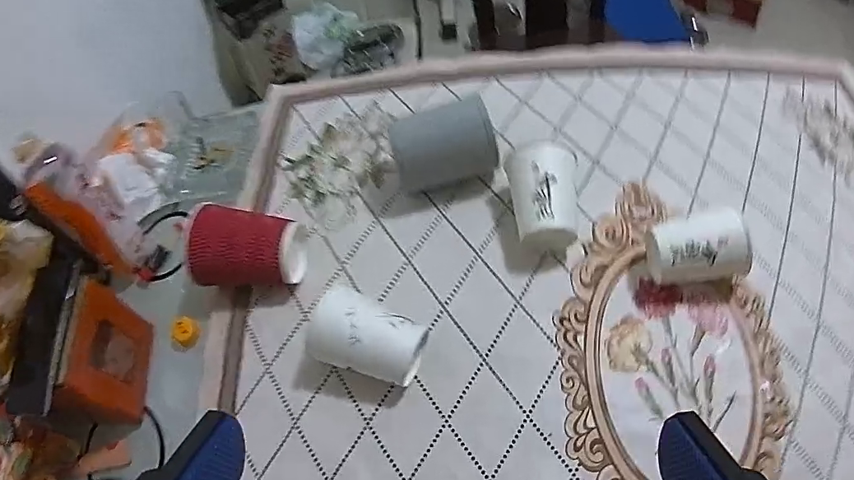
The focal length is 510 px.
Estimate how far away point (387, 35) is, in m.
1.21
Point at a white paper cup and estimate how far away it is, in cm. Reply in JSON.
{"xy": [350, 331], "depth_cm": 40.1}
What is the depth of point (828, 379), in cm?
37.5
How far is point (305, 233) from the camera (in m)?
0.51
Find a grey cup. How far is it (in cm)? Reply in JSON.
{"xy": [442, 145], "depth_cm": 48.5}
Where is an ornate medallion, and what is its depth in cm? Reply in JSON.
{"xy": [642, 349], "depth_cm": 42.4}
